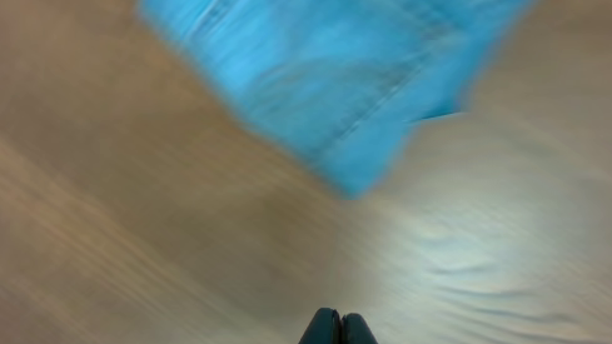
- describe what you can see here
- a blurry view of a piece of blue cloth lying on a brown, wood-like surface, with dark gripper tips at the bottom edge.
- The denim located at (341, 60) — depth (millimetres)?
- Approximately 277 mm.
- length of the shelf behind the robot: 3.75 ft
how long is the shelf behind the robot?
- 3.75 ft
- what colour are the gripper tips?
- black
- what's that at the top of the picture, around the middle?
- it's a piece of blue fabric, maybe denim.
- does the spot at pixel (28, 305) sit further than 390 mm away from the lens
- No
